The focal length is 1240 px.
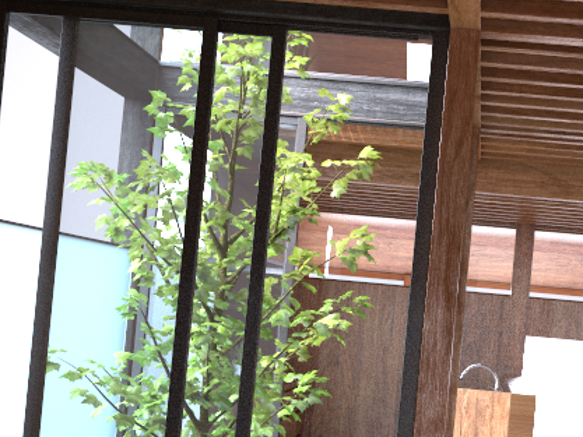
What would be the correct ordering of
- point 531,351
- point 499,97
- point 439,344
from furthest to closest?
point 531,351
point 499,97
point 439,344

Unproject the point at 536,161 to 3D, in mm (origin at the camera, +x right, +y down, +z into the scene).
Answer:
(1434, -340, 7203)

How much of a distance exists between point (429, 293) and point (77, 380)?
48.4 inches

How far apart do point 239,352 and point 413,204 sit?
4733mm

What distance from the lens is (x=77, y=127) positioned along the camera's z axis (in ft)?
14.3

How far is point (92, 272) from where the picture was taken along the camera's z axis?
430 centimetres

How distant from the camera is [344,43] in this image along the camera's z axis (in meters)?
6.36

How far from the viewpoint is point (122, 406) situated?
4.25m

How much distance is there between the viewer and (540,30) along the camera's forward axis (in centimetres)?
410

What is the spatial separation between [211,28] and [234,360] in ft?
3.70

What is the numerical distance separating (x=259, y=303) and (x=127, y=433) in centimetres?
62

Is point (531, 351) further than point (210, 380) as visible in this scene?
Yes

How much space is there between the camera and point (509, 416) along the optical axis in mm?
6884

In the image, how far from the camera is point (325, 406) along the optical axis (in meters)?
9.53

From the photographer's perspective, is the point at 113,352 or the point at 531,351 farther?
the point at 531,351

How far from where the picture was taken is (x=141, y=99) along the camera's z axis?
14.2 ft

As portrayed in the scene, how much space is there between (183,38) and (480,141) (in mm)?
2723

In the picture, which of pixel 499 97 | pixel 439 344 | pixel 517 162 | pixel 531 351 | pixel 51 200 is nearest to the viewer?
pixel 439 344

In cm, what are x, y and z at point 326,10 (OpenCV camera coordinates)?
(12, -70, 422)

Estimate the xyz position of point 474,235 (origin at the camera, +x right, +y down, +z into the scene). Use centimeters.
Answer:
(142, 13, 952)

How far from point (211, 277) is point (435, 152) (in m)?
0.87

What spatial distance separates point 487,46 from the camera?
436 cm

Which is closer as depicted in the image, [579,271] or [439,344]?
[439,344]
